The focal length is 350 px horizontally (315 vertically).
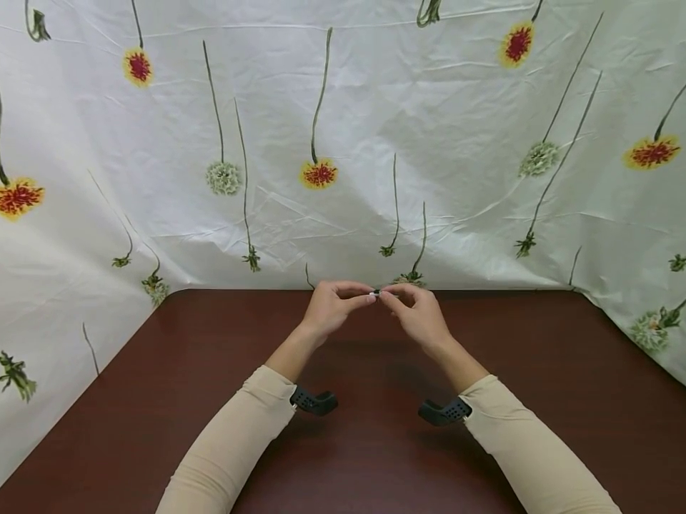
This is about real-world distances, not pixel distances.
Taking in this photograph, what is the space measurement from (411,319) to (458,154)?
35.0 centimetres

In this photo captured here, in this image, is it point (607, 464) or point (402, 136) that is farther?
point (402, 136)

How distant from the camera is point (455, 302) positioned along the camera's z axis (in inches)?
35.67

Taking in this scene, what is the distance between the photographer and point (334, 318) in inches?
20.24

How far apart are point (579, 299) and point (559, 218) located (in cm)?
24.9

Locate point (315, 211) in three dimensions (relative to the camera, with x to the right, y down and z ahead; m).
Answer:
(-0.055, -0.101, 0.689)

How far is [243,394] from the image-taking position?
0.43 meters

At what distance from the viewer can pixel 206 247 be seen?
768 millimetres

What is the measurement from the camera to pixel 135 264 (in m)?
0.71

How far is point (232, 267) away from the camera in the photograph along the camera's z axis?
31.57 inches

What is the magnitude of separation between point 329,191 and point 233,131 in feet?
0.69

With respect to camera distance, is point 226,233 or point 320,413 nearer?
point 320,413

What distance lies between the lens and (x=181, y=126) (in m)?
0.64

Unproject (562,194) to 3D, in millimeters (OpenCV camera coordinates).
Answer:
(445, -141, 715)

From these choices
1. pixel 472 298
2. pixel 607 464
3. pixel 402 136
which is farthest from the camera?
pixel 472 298

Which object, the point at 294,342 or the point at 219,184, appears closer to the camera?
the point at 294,342

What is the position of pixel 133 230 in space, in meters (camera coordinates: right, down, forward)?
(-0.425, -0.060, 0.685)

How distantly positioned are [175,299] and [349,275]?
0.44m

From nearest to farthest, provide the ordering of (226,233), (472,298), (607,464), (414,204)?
1. (607,464)
2. (414,204)
3. (226,233)
4. (472,298)

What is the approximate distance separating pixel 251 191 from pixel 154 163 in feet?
0.65

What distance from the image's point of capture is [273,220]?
0.73 metres

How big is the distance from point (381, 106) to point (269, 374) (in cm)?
50.5

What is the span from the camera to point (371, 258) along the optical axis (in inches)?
29.69
